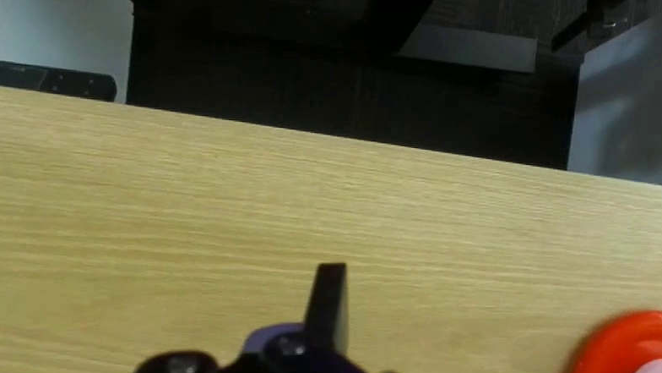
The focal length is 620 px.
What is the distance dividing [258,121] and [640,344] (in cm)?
92.4

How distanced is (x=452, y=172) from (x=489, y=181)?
0.029 m

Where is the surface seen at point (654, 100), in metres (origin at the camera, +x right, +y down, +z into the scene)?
(0.510, -0.137, 0.931)

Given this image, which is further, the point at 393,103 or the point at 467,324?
the point at 393,103

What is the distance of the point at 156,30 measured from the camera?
124.2 centimetres

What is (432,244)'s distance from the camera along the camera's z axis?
1.497ft

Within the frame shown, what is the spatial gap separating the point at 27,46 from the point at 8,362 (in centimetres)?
45.4

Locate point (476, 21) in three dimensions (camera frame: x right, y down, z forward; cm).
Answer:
(30.3, -34.2, 127.5)

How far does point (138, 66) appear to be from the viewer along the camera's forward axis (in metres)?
1.245

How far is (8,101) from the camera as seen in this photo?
1.489 ft

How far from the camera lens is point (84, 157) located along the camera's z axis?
453 mm

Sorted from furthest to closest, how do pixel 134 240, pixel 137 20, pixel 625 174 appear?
pixel 137 20
pixel 625 174
pixel 134 240

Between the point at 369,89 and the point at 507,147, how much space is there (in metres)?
0.313

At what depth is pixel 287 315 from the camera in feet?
1.482

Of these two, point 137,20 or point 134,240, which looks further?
point 137,20

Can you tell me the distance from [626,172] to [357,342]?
0.732 metres

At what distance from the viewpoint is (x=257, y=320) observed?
45.1cm

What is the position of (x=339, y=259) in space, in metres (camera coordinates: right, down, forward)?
(0.007, 0.053, 0.454)

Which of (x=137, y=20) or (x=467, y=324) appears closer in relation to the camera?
(x=467, y=324)

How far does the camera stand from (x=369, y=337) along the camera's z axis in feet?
1.482

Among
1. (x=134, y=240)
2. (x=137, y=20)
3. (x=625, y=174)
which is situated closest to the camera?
(x=134, y=240)

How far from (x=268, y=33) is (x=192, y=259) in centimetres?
86.8

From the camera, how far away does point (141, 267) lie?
0.451 m
